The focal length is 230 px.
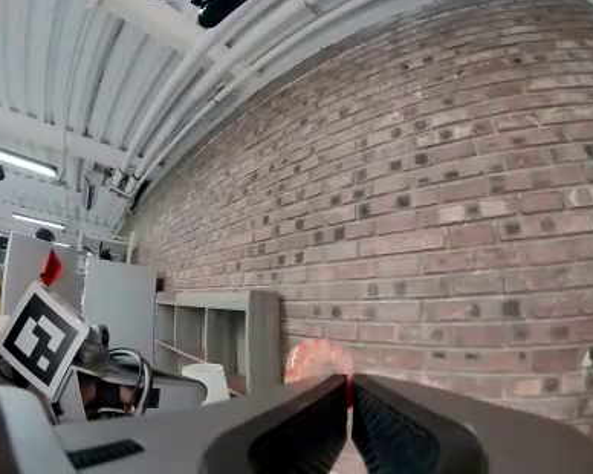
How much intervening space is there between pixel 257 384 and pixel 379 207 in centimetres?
64.6

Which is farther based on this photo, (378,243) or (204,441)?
(378,243)

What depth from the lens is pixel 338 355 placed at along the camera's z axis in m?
0.112

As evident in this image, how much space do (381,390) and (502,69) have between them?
0.897 meters

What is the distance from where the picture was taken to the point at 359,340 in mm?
566

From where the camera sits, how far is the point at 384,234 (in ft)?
1.954

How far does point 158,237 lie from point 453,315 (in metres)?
2.257

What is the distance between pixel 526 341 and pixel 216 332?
960mm

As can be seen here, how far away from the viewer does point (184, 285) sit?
140.0 centimetres

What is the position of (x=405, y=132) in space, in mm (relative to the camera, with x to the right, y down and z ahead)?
(318, -328, 628)

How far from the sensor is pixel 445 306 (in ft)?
1.448

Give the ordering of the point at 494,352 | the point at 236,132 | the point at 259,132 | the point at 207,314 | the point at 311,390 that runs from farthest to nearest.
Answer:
the point at 236,132
the point at 259,132
the point at 207,314
the point at 494,352
the point at 311,390

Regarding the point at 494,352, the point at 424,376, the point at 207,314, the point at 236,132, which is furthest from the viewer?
the point at 236,132

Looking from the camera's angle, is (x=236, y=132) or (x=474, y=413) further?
(x=236, y=132)

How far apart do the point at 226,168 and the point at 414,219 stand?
111.9cm

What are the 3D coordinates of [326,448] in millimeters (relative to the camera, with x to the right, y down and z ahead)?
(9, 91, 76)

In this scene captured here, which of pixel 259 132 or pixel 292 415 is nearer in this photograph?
pixel 292 415

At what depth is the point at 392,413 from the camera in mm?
63

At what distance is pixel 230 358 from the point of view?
33.42 inches

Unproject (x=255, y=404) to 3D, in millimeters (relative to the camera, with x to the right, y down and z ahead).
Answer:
(-17, 59, 71)

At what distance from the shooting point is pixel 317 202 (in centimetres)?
79.3

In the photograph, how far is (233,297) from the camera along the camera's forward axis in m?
0.741

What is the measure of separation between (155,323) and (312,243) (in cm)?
139.2
